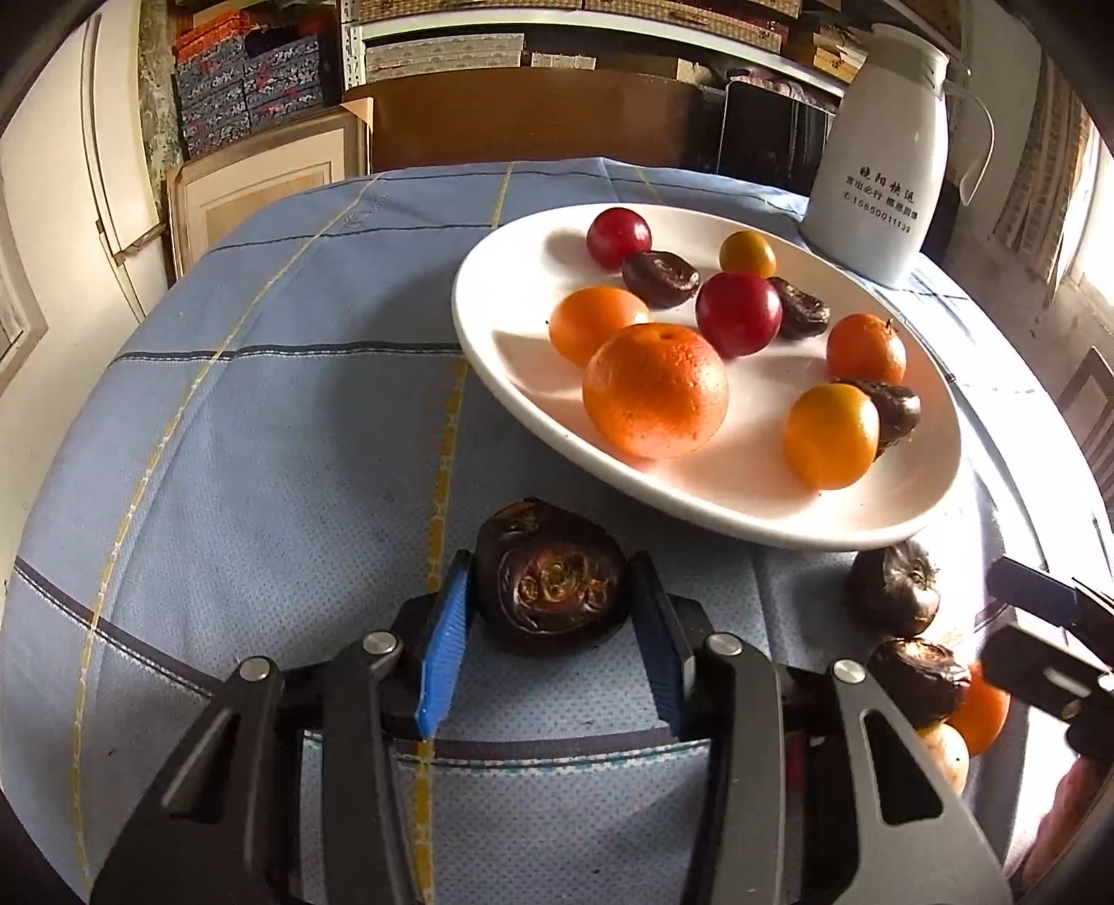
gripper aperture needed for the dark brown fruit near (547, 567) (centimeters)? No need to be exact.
4 cm
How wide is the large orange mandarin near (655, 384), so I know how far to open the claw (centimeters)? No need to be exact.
4 cm
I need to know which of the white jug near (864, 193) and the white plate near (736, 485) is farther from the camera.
The white jug
